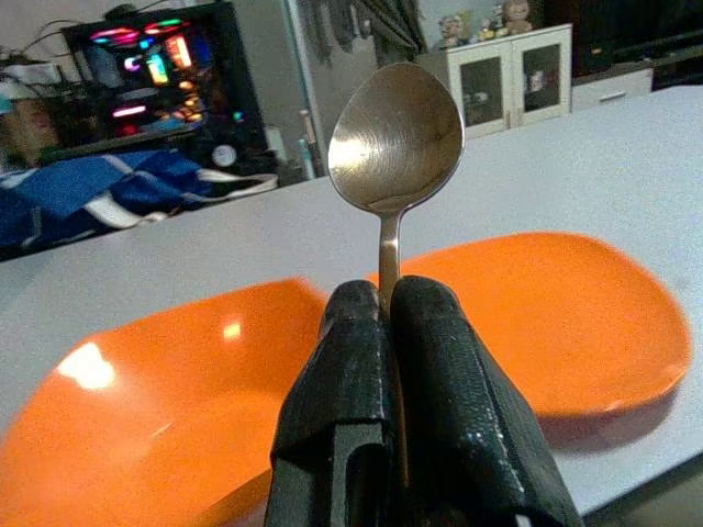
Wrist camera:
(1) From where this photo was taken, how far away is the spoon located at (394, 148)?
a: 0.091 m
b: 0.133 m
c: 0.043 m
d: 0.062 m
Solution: b
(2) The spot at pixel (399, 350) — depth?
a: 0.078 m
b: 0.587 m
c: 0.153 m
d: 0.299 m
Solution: a
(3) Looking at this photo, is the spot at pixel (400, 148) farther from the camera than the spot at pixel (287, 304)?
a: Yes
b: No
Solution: b
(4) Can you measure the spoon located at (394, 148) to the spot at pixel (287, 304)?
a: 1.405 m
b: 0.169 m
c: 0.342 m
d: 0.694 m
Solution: b
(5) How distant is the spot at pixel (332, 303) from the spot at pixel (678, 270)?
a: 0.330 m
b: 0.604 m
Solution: a
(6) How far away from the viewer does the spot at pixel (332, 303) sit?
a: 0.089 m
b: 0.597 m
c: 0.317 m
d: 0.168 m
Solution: a
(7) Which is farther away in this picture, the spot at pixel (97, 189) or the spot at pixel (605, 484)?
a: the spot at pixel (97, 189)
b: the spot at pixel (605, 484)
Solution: a
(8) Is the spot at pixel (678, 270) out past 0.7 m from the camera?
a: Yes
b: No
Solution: b
